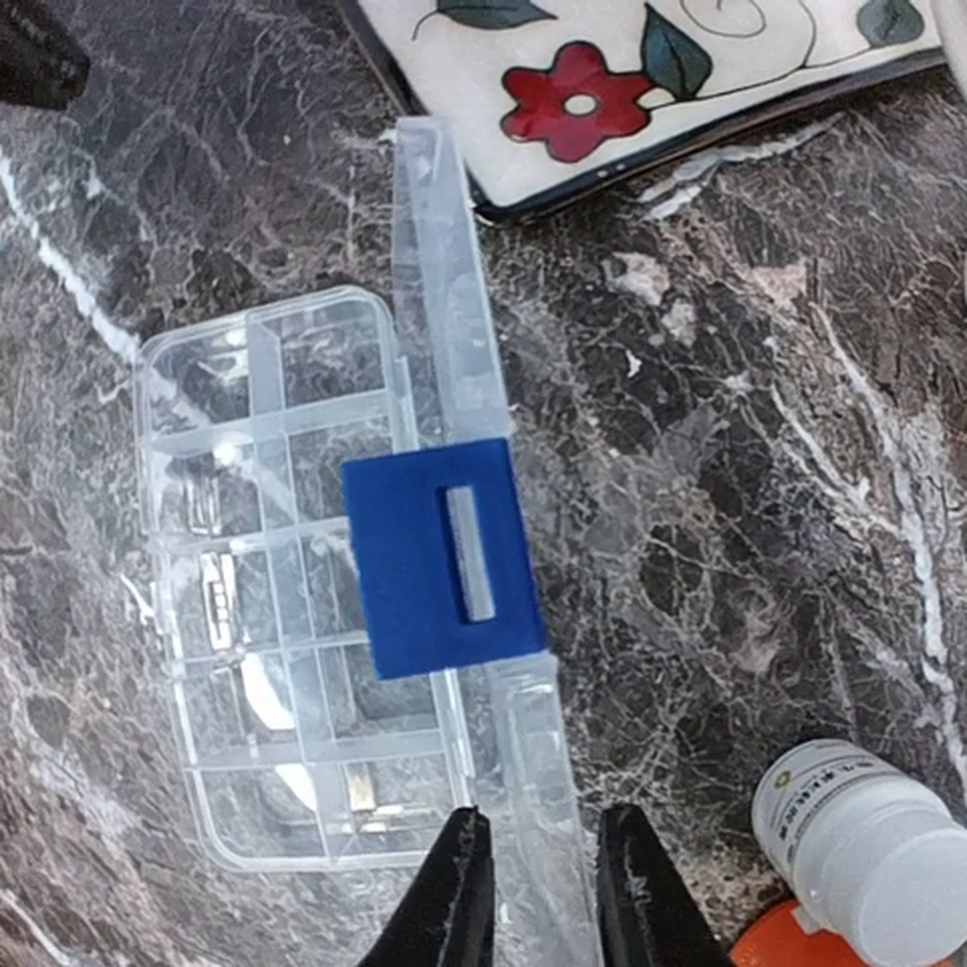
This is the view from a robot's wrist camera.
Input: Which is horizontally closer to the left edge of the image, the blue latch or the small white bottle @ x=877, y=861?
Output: the blue latch
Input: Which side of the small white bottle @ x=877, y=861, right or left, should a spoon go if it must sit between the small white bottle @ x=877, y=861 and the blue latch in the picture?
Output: left
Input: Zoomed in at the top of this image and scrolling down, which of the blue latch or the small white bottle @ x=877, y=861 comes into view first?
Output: the blue latch
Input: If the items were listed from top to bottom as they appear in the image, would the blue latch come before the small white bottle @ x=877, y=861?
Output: yes
